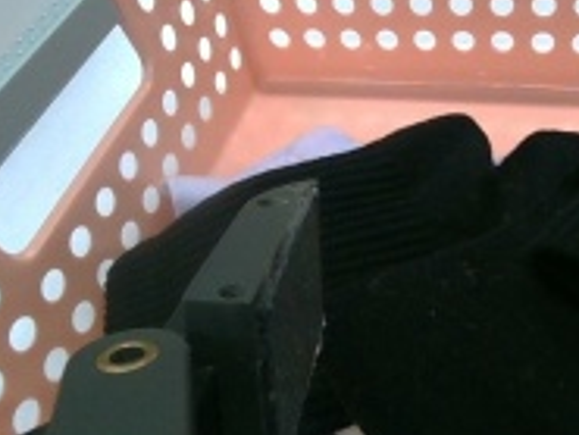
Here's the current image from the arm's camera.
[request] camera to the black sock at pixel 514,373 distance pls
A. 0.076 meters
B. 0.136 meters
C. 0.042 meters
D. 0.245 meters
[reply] B.
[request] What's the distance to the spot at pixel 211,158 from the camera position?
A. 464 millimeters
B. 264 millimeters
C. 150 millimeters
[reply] B.
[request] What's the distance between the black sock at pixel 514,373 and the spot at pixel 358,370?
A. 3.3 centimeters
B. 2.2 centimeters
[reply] A.
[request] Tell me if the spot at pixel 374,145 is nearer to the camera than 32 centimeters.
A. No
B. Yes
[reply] B.
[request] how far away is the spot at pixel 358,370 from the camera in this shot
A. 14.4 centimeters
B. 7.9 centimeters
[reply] A.
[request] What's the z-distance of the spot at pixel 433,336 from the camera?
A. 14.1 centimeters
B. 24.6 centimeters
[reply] A.
